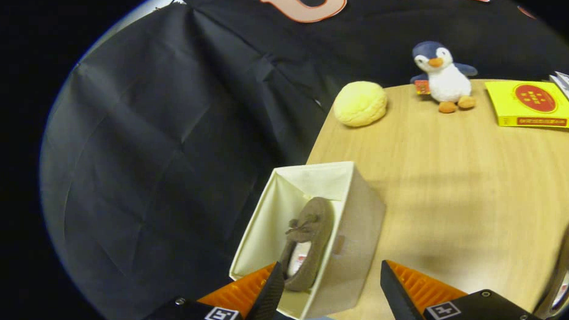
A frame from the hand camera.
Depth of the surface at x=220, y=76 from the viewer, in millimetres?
Around 856mm
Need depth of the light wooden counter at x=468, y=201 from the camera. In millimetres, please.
Around 242mm
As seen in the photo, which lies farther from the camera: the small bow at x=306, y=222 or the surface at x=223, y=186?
The surface at x=223, y=186
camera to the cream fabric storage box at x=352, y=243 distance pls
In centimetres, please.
Around 25.1cm
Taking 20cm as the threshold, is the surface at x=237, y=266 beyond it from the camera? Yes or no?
Yes
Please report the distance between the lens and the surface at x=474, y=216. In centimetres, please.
Around 21.8cm
